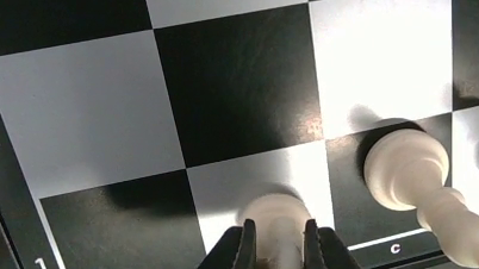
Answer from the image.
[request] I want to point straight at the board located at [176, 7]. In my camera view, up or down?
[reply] Up
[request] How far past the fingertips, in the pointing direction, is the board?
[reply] 1.6 cm
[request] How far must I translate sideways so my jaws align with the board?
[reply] Left: 2.0 cm
